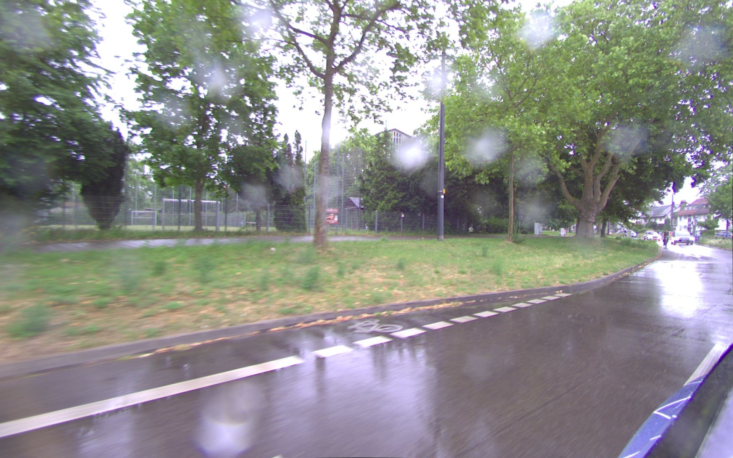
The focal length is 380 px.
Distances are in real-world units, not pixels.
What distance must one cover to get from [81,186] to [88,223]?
2387mm

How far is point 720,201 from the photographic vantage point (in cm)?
4058

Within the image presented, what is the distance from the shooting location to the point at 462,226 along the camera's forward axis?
116 ft

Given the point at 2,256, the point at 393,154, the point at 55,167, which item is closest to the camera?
the point at 2,256

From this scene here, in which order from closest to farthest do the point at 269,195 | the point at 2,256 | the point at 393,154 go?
1. the point at 2,256
2. the point at 269,195
3. the point at 393,154

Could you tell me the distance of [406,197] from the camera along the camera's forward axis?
25.9m

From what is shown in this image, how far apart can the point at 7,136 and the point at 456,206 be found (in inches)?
990

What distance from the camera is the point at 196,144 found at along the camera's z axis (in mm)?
16726

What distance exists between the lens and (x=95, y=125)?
13.3 meters

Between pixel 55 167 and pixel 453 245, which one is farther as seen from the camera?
pixel 453 245

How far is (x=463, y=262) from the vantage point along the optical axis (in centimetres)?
1131

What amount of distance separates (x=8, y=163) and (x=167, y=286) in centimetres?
970

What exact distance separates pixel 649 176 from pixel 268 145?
26.6 meters

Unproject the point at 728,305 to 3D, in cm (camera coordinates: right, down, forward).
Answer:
(755, 160, 780)

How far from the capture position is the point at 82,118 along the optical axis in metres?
12.3

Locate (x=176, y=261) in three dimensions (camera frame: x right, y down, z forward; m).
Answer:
(-4.12, 0.78, 8.42)

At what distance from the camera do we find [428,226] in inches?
1149

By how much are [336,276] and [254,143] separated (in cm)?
1305

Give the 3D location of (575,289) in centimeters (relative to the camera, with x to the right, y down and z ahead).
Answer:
(560, 163, 993)

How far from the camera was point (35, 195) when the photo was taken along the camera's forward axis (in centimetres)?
1295

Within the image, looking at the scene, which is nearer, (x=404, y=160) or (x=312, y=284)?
(x=312, y=284)

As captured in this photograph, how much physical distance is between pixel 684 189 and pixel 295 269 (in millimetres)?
35327

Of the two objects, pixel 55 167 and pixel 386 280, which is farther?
pixel 55 167
